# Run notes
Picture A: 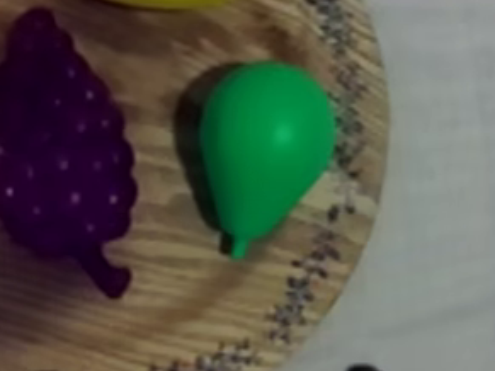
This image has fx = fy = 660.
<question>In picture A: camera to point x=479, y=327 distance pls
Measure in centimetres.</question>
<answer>41</answer>
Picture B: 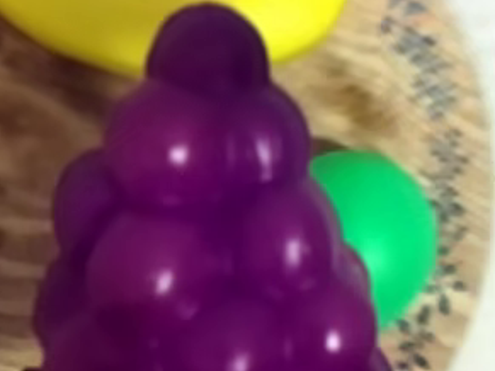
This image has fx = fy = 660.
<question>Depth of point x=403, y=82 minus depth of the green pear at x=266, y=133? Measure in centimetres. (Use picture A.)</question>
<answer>9</answer>
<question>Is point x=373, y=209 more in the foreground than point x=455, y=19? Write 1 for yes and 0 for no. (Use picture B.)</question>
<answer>1</answer>
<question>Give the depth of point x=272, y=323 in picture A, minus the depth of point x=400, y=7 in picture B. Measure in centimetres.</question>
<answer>10</answer>
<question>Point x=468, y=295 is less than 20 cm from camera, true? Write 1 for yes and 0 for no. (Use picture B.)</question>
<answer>0</answer>
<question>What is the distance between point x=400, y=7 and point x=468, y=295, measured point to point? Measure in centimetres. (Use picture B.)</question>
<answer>13</answer>
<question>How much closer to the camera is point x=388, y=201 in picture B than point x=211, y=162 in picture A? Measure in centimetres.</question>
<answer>9</answer>
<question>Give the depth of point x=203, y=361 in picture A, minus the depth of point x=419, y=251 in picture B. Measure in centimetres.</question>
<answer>12</answer>
